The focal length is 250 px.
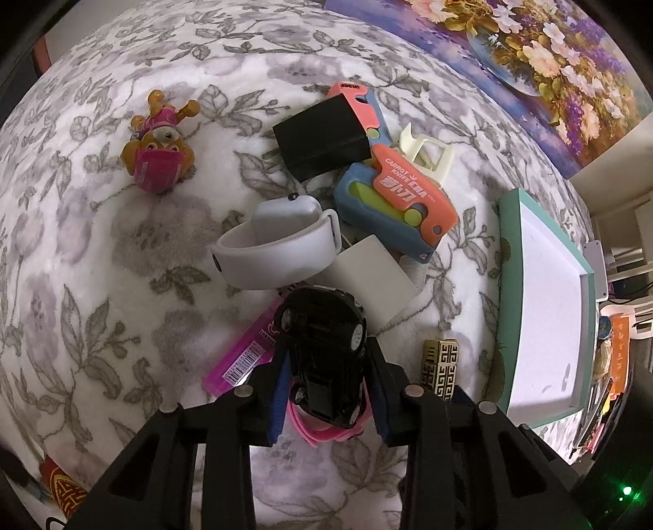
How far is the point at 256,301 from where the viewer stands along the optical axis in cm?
13.6

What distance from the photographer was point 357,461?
0.435 ft

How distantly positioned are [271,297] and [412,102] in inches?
9.53

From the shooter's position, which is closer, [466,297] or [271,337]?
[271,337]

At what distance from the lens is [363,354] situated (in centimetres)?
9.8

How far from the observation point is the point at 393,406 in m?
0.071

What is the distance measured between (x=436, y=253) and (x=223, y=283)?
0.485 feet

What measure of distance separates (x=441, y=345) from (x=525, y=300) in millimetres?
141

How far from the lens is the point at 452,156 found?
0.531 ft

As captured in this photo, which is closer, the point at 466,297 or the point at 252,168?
the point at 252,168

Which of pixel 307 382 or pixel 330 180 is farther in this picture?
pixel 330 180

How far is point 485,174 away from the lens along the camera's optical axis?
0.690ft

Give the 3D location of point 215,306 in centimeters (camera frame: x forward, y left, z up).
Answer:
(13.0, 6.1, -1.4)

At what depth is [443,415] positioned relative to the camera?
0.202ft

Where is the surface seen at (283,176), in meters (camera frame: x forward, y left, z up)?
(0.153, 0.027, 0.068)

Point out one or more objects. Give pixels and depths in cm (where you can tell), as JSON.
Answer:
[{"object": "pink strap", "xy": [323, 432], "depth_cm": 12.4}, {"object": "black toy car", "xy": [324, 351], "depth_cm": 9.7}, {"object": "blanket", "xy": [102, 245]}]

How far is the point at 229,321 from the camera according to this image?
5.13 inches

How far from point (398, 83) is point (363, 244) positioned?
0.217m
